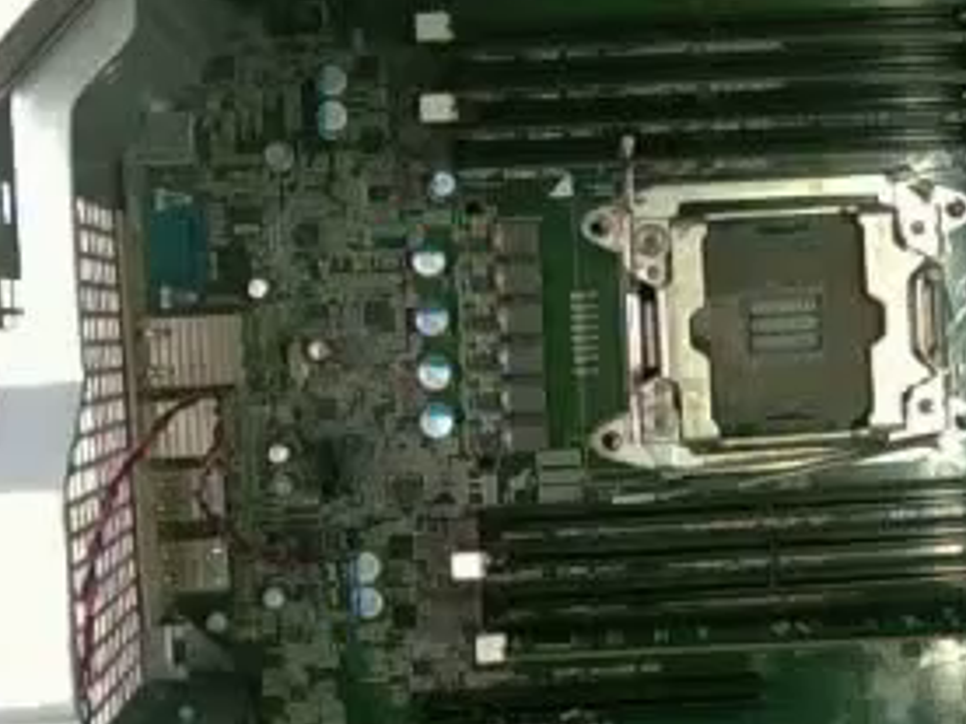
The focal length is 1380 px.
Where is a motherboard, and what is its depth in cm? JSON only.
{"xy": [733, 414], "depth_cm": 35.9}
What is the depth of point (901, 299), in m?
0.358
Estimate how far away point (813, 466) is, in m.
0.360
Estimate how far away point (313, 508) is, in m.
0.357
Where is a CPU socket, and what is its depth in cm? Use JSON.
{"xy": [785, 302], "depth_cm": 35.8}
